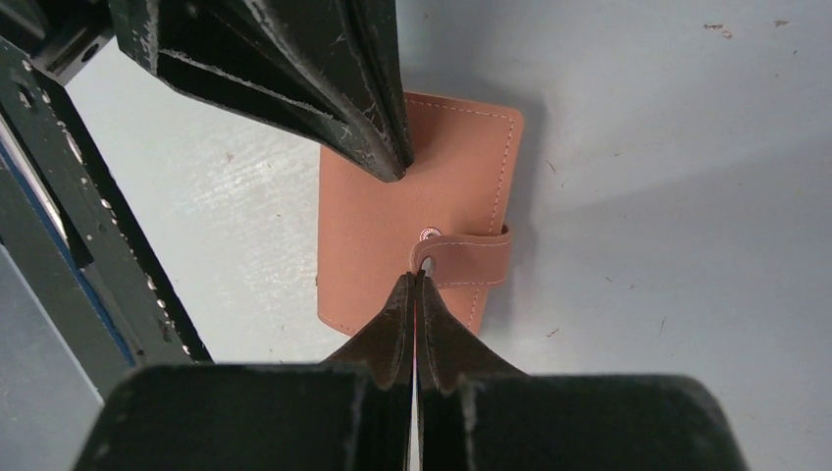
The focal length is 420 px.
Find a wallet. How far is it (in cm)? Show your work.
Position in the image: (429, 218)
Opposite edges: (319, 207), (508, 226)
Size in pixels = sqrt((508 - 319)^2 + (226 - 207)^2) = 190 px
Real size: about 7.8 cm
Depth = focal length * real size / size in pixels = 420 * 7.8 / 190 = 17.2 cm
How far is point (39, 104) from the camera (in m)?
0.234
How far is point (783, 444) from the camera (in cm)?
16.1
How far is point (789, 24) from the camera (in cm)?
11.8
